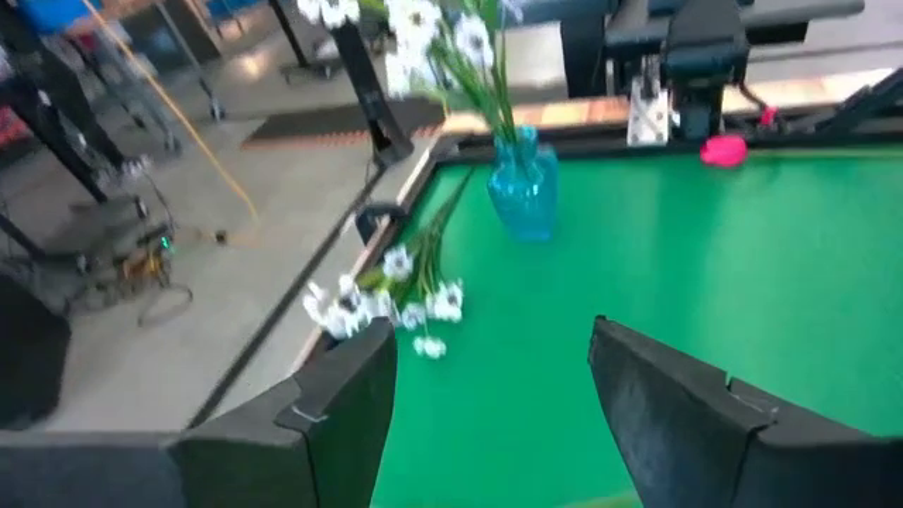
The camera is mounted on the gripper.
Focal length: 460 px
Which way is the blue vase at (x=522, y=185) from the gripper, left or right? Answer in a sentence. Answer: The side of the gripper that the blue vase at (x=522, y=185) is on is the right.
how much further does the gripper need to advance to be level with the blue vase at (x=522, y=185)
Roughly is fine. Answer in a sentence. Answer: The forward distance from the fingertips along the gripper's pointing direction to the blue vase at (x=522, y=185) is 38 cm.
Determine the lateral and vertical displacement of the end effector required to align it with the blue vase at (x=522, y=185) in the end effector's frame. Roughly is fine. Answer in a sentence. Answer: To center the blue vase at (x=522, y=185) on the tool axis, the gripper moves 6 cm right and 4 cm down.
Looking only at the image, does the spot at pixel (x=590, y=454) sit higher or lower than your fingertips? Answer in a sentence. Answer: The spot at pixel (x=590, y=454) is lower in the image.
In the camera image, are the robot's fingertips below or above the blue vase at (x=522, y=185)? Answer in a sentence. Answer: The robot's fingertips appear below the blue vase at (x=522, y=185) in the camera image.
